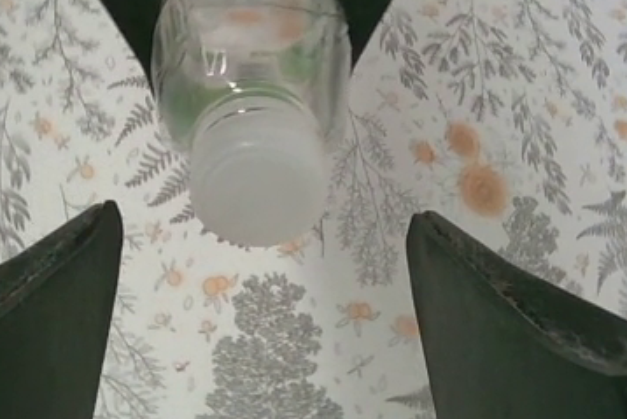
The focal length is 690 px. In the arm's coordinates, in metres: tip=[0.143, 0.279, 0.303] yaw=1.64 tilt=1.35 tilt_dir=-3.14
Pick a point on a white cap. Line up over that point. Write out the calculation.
White cap: at (260, 188)
Going straight down, the gripper lands at: (250, 241)
Gap right in the picture ≈ 0.000 m
Gap up in the picture ≈ 0.009 m
Picture right, in the arm's axes = (cos(yaw), sin(yaw)) = (cos(1.64), sin(1.64)) = (-0.069, 0.998)
Picture up, in the arm's axes = (-sin(yaw), cos(yaw)) = (-0.998, -0.069)
Move = gap right · picture right + gap up · picture up = 0.000 · (-0.069, 0.998) + 0.009 · (-0.998, -0.069) = (-0.009, -0.001) m
New position = tip + move = (0.143, 0.279) + (-0.009, -0.001) = (0.134, 0.278) m
Length of the move = √((-0.009)² + (-0.001)²) = 0.009 m
Already lined up (within 0.02 m)? 0.009 < 0.02, so yes
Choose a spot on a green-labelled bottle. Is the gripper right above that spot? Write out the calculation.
Green-labelled bottle: at (244, 51)
Going straight down, the gripper lands at: (250, 241)
Gap right in the picture ≈ -0.004 m
Gap up in the picture ≈ 0.048 m
Picture right, in the arm's axes = (cos(yaw), sin(yaw)) = (cos(1.64), sin(1.64)) = (-0.069, 0.998)
Picture up, in the arm's axes = (-sin(yaw), cos(yaw)) = (-0.998, -0.069)
Move = gap right · picture right + gap up · picture up = -0.004 · (-0.069, 0.998) + 0.048 · (-0.998, -0.069) = (-0.048, -0.007) m
New position = tip + move = (0.143, 0.279) + (-0.048, -0.007) = (0.095, 0.272) m
Length of the move = √((-0.048)² + (-0.007)²) = 0.049 m
Lined up (within 0.02 m)? 0.049 ≥ 0.02, so no
